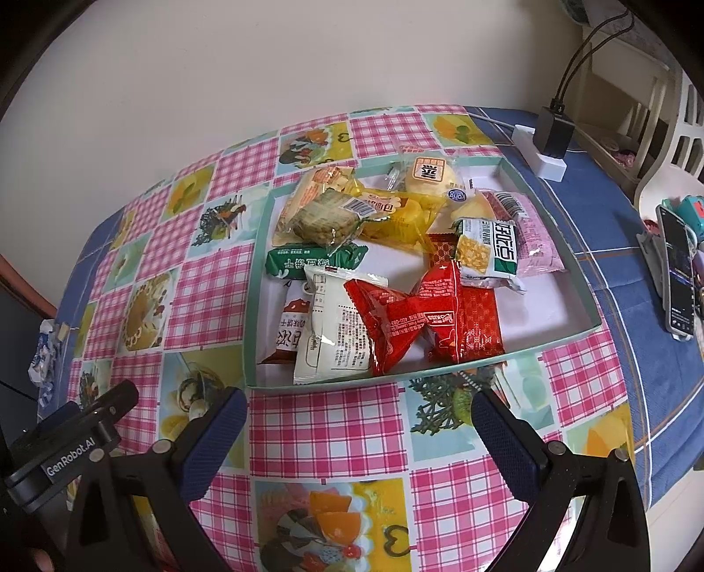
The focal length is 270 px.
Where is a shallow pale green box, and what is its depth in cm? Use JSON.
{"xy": [253, 281], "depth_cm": 23.4}
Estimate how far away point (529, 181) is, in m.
0.277
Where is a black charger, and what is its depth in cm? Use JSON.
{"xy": [549, 136], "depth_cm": 22.9}
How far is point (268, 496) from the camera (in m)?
0.165
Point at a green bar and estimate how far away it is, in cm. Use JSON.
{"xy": [308, 260], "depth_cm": 21.2}
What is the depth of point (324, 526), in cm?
14.9
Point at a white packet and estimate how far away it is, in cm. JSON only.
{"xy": [334, 330], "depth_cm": 17.9}
